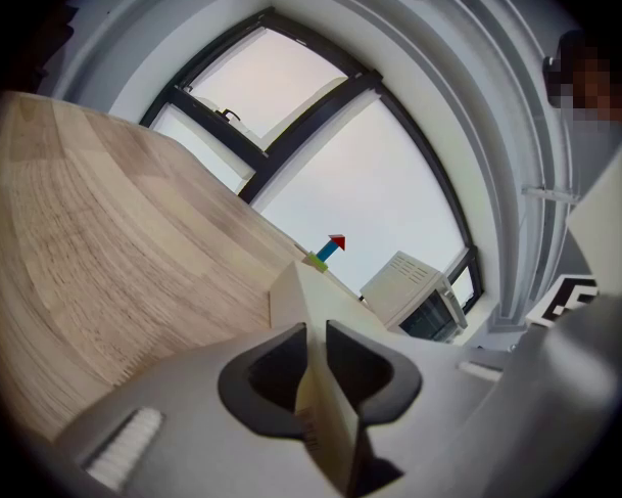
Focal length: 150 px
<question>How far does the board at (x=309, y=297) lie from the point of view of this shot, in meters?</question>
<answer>It's roughly 0.149m from the lens.</answer>
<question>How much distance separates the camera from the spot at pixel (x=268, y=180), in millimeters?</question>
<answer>Approximately 706mm.</answer>
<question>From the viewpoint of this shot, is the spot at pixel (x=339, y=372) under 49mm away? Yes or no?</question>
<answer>No.</answer>
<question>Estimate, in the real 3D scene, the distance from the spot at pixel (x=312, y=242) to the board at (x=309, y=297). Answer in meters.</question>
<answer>Around 0.778m, point to point.</answer>
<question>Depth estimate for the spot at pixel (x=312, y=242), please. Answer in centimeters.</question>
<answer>It's about 92.2cm away.</answer>
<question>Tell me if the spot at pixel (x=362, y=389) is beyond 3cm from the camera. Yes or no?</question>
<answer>Yes.</answer>
